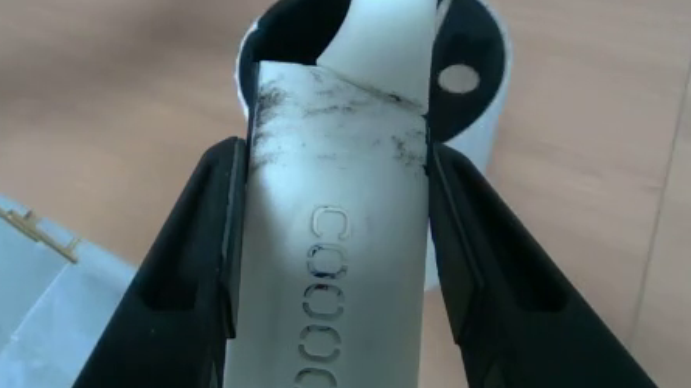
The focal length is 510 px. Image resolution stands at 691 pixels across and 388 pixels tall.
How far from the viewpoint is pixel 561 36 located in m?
0.545

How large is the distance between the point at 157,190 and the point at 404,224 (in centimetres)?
41.9

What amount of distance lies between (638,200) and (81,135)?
1.812 ft

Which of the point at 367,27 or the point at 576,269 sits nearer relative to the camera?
the point at 367,27

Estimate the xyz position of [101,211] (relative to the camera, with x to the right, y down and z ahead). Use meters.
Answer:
(-0.243, 0.018, 0.486)

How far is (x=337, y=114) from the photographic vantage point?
5.16 inches

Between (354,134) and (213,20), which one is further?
(213,20)

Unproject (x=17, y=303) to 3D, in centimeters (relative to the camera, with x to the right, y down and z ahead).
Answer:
(-78.2, 26.3, 115.2)

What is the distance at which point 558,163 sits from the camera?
1.506 feet

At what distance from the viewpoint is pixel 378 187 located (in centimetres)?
12.6

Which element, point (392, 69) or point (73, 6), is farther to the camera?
point (73, 6)

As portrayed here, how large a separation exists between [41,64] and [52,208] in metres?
0.256

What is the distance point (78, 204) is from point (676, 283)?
52.3 cm

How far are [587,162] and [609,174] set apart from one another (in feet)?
0.064

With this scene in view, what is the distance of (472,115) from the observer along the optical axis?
26.0 cm

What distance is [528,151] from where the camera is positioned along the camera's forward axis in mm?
469

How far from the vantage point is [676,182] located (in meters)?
0.439

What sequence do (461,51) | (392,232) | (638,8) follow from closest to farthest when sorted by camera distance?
(392,232)
(461,51)
(638,8)

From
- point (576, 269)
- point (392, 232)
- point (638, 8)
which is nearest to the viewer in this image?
point (392, 232)

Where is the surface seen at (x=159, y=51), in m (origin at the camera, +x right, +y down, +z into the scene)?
(-0.235, -0.179, 0.614)

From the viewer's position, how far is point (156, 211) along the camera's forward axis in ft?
1.566

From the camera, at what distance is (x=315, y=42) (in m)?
0.301

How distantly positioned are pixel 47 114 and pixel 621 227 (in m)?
0.608
